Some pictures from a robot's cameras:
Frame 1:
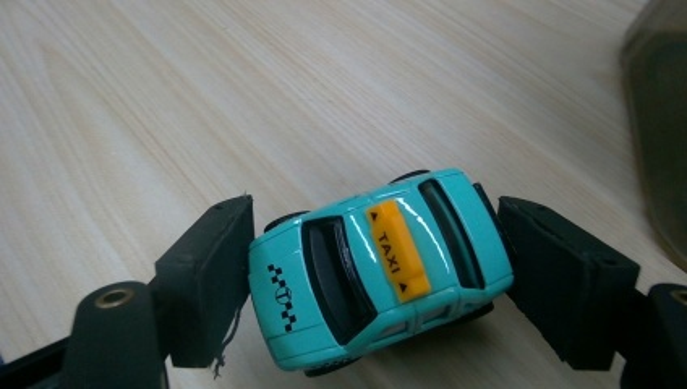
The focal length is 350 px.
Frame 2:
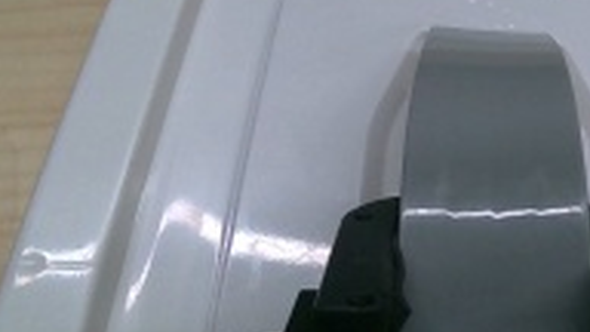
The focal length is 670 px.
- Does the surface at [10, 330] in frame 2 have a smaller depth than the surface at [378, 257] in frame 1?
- no
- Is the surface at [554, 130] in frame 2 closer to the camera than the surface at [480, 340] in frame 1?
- yes
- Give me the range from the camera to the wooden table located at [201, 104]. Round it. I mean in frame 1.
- 15 centimetres
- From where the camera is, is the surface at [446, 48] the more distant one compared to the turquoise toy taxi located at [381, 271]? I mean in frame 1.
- yes
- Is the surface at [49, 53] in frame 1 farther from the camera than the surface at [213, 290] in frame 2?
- yes
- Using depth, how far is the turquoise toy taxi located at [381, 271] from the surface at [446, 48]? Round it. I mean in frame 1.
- 14 centimetres
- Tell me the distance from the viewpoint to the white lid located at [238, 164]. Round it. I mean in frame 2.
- 16 centimetres
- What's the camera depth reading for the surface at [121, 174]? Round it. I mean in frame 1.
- 14 centimetres
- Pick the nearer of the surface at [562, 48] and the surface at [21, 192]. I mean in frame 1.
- the surface at [21, 192]
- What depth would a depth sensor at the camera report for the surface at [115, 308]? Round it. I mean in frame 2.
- 14 centimetres
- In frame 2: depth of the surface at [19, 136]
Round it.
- 17 centimetres
